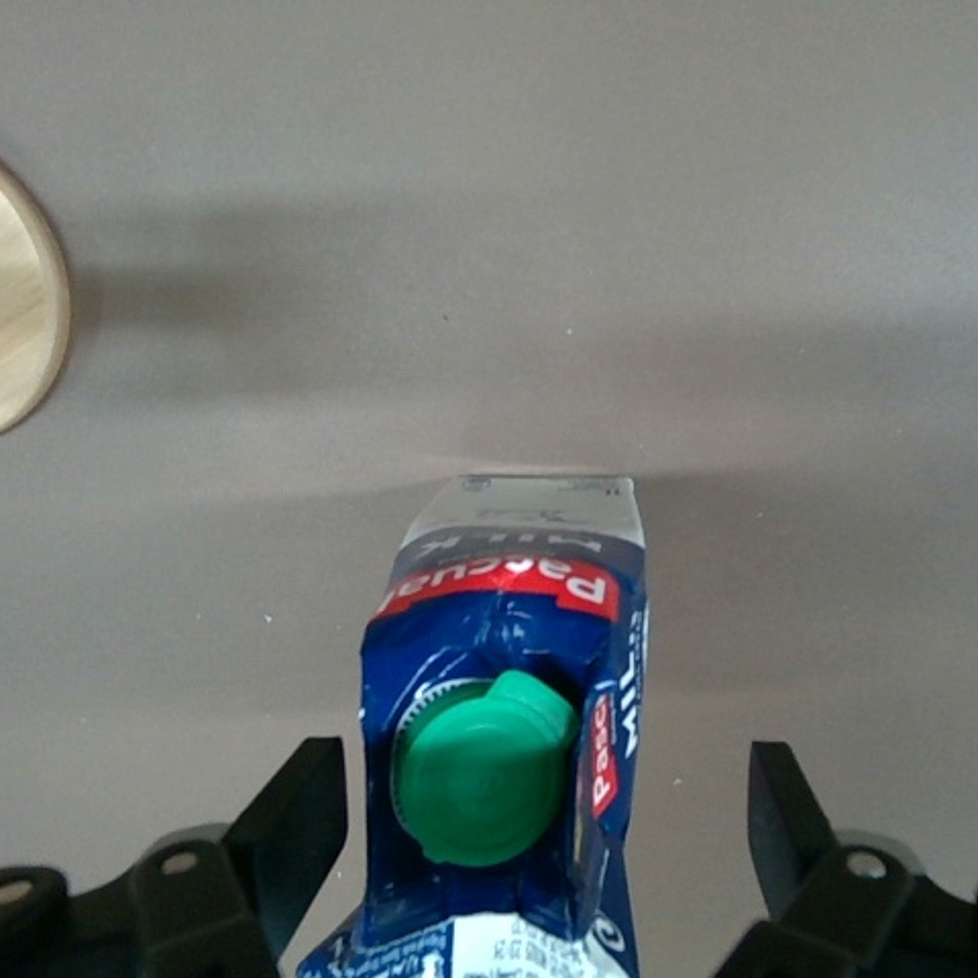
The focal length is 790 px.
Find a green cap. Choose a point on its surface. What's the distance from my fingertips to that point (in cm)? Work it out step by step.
Where the fingertips would meet: pixel (545, 796), depth ≈ 16.4 cm
Green cap: pixel (481, 763), depth ≈ 14.1 cm
Forward = object depth − fingertip depth = 14.1 − 16.4 = -2.3 cm
Right of the fingertips ≈ -1.0 cm
Down from the fingertips ≈ -1.5 cm
Distance = √(forward² + right² + down²) = √((-2.3)² + (-1.0)² + (-1.5)²) = 2.9 cm
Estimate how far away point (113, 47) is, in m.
0.287
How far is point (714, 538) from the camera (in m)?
0.334
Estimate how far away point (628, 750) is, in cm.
18.5
